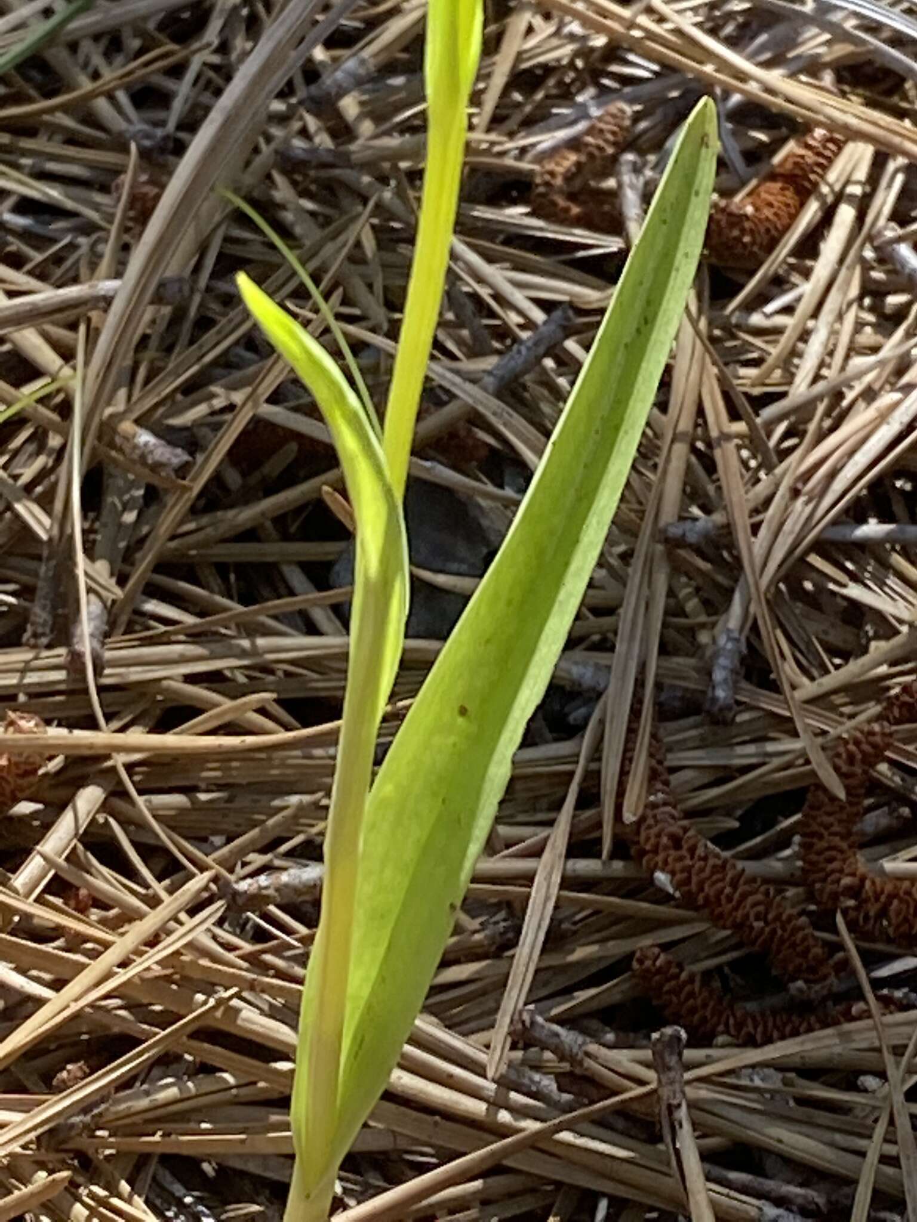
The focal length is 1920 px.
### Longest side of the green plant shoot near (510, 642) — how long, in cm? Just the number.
11.7

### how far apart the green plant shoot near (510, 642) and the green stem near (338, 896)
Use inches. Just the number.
1.2

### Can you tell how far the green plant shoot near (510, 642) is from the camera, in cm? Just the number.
19.7

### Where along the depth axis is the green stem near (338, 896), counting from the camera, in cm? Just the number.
19.1

